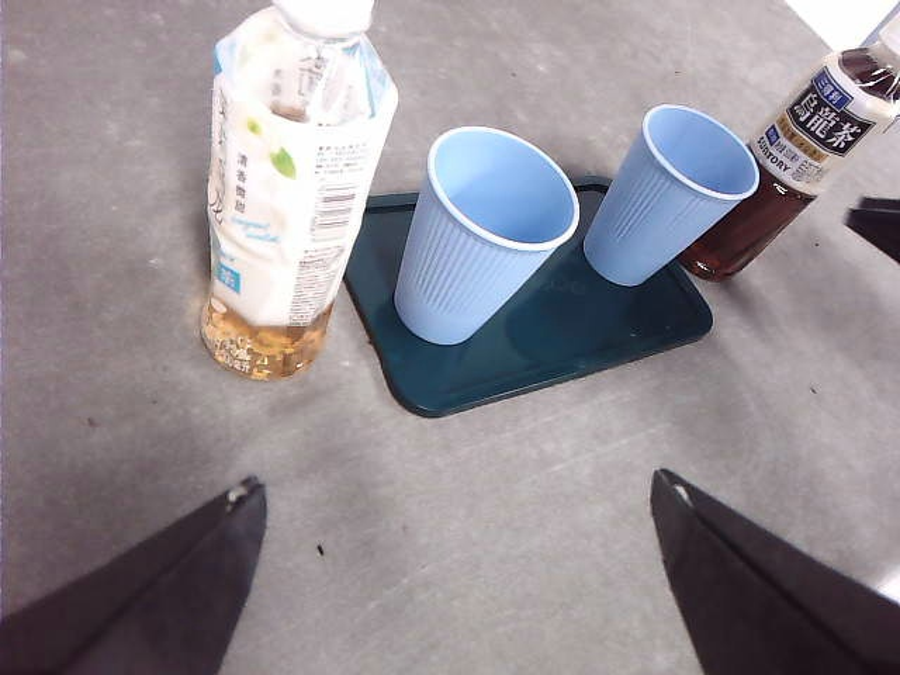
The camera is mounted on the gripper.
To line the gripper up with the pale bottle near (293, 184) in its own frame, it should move 2.4in left and 1.7in up.
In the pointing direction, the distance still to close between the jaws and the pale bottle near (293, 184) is 5.1in.
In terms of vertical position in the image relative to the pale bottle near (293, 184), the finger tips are further down.
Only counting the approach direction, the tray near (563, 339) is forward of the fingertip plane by 11.6in.
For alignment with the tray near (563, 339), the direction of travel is right.
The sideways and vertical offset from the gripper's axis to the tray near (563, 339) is 2.7in right and 3.1in down.
